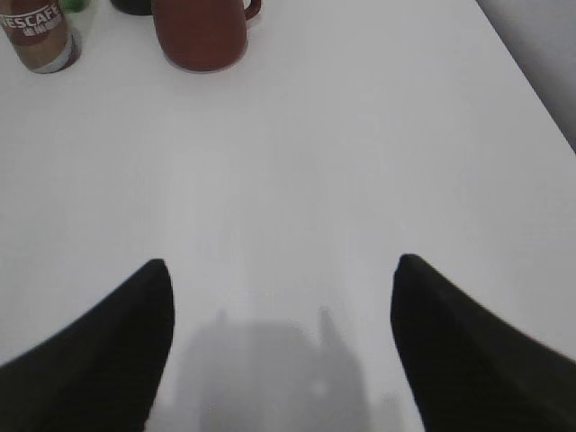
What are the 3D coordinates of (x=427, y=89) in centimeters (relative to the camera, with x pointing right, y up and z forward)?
(11.8, 9.4, 37.9)

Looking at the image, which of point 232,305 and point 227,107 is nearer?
point 232,305

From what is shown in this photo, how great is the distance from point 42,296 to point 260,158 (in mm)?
168

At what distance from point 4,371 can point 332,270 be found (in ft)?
0.729

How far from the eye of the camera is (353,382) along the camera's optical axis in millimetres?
240

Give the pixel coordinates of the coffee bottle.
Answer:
(40, 36)

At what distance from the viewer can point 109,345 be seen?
82 millimetres

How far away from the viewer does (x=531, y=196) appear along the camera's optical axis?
31.4 centimetres

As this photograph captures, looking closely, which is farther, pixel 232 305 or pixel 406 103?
pixel 406 103

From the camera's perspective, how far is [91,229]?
0.297 metres

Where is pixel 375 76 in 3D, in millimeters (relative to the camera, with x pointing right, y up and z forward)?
(75, 109, 389)

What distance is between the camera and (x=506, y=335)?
0.264 feet

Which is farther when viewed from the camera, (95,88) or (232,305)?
(95,88)

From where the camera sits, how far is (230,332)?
0.256 metres

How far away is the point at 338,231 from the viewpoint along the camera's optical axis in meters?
0.297

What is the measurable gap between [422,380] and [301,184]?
226 millimetres

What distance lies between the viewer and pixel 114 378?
3.30 inches

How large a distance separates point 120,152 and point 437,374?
0.300 meters
